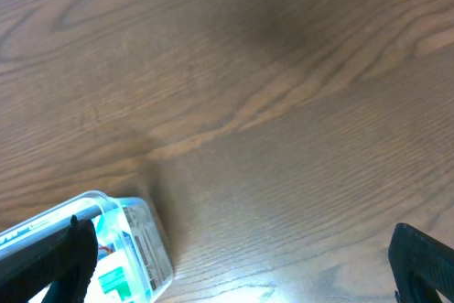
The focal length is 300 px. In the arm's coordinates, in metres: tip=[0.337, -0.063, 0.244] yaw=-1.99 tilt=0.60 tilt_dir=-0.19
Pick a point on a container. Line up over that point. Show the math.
Container: pixel (132, 275)
Where the gripper would land: (278, 201)
Error right in the picture ≈ -0.141 m
Error up in the picture ≈ -0.071 m
Picture right, in the arm's axes = (cos(yaw), sin(yaw)) = (cos(-1.99), sin(-1.99)) = (-0.407, -0.913)
Picture up, in the arm's axes = (-sin(yaw), cos(yaw)) = (0.913, -0.407)
Move = error right · picture right + error up · picture up = -0.141 · (-0.407, -0.913) + (-0.071) · (0.913, -0.407) = (-0.007, 0.158) m
Target = tip + move = (0.337, -0.063) + (-0.007, 0.158) = (0.330, 0.095) m
Distance to move = √((-0.007)² + 0.158²) = 0.158 m
Lined up to begin with (within 0.02 m)? 0.158 ≥ 0.02, so no
